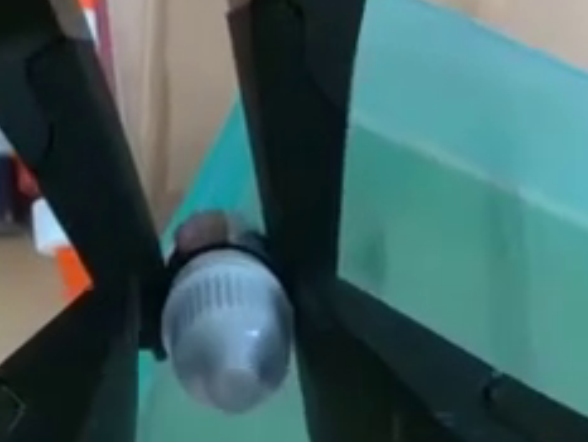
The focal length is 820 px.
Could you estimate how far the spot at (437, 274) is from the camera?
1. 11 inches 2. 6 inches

1

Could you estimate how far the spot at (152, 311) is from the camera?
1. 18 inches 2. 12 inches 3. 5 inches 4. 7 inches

3

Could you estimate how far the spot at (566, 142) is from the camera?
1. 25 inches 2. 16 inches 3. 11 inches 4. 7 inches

3

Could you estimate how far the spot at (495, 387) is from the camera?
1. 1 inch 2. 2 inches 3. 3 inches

3

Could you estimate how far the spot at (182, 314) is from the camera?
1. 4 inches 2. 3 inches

1

